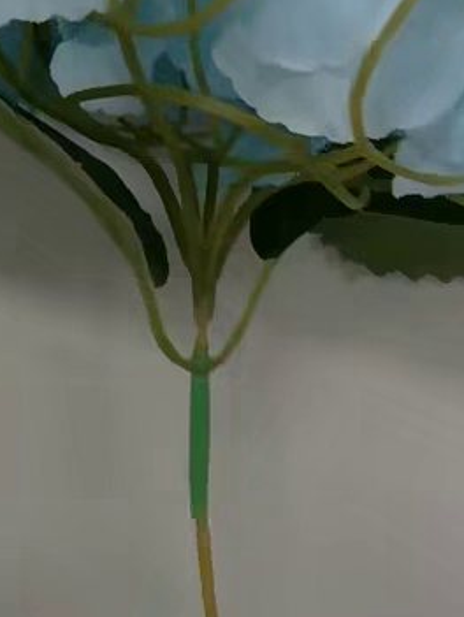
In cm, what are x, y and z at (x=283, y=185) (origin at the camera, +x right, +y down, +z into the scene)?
(0.8, -2.0, 11.5)

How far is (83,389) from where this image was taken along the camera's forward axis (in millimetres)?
166

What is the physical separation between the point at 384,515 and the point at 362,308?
5.2cm

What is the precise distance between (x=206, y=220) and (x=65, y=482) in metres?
0.083

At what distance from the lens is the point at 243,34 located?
85mm

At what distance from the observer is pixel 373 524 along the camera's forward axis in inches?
6.62

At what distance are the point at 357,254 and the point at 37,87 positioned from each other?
0.255 feet

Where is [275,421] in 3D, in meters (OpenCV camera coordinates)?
(0.010, 0.027, 0.166)

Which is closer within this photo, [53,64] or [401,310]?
[53,64]

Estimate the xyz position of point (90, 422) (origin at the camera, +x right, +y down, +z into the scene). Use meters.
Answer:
(-0.035, 0.028, 0.167)

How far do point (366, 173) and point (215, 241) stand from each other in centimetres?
3.3

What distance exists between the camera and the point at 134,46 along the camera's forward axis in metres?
0.101

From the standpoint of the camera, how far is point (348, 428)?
166mm

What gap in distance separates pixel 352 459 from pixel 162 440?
46mm

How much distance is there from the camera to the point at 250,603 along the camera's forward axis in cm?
17.1

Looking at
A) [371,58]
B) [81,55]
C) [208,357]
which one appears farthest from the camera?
[208,357]

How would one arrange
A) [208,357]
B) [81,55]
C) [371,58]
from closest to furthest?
[371,58], [81,55], [208,357]

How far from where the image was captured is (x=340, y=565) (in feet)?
0.556

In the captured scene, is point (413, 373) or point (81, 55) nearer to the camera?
point (81, 55)

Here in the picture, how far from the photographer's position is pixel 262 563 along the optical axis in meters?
0.170

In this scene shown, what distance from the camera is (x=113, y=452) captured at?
0.549 ft
